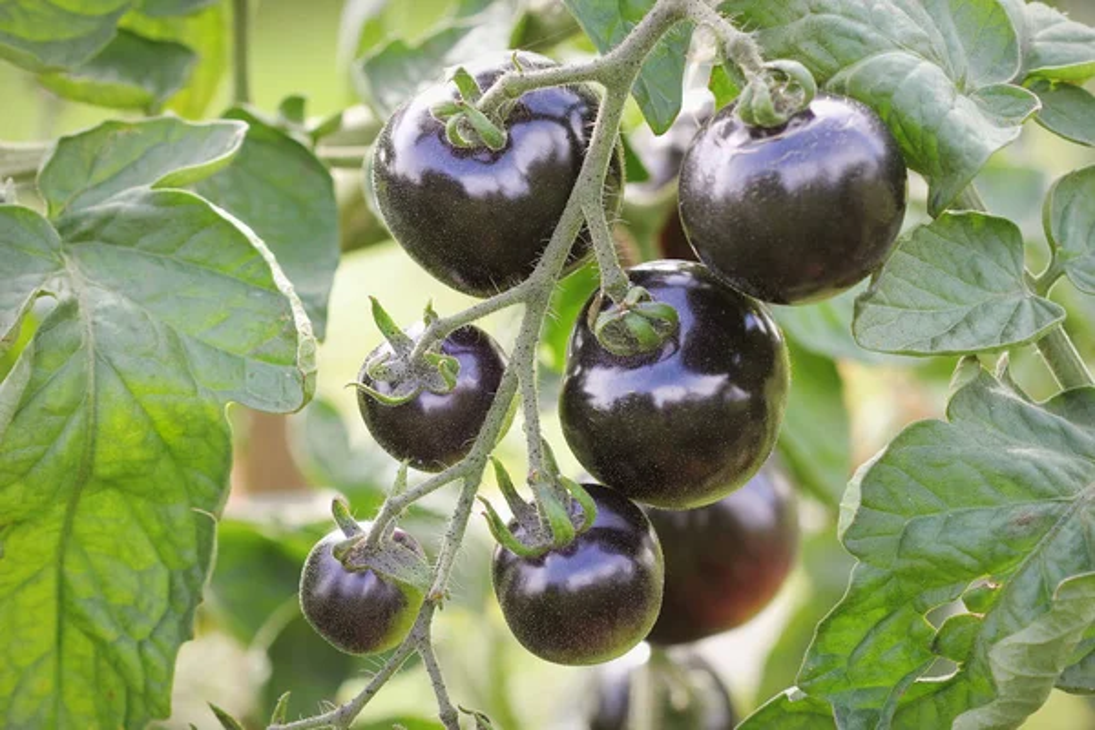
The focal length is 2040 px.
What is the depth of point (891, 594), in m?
0.41
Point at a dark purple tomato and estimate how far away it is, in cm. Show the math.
Location: (486, 185)
Endpoints: (396, 239), (597, 106)
Apparent size = √((597 − 396)² + (239 − 106)²) = 241 px
Actual size ≈ 4.8 cm
Distance from the camera = focal length × actual size ÷ apparent size = 2040 × 4.8 ÷ 241 = 40.6 cm
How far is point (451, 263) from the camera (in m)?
0.41
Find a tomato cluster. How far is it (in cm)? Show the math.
Location: (641, 398)
Endpoints: (521, 639), (729, 108)
Apparent size = √((729 − 521)² + (639 − 108)²) = 570 px
Actual size ≈ 11.3 cm
Distance from the camera = focal length × actual size ÷ apparent size = 2040 × 11.3 ÷ 570 = 40.4 cm
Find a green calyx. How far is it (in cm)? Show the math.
Location: (541, 515)
Endpoints: (488, 519), (595, 510)
Apparent size = √((595 − 488)² + (519 − 510)²) = 107 px
Actual size ≈ 2.1 cm
Distance from the camera = focal length × actual size ÷ apparent size = 2040 × 2.1 ÷ 107 = 40.0 cm
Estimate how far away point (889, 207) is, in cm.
38.2
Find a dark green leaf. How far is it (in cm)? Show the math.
Location: (283, 208)
Endpoints: (234, 110), (325, 331)
Apparent size = √((325 − 234)² + (331 − 110)²) = 239 px
Actual size ≈ 6.4 cm
Distance from the camera = focal length × actual size ÷ apparent size = 2040 × 6.4 ÷ 239 = 54.6 cm
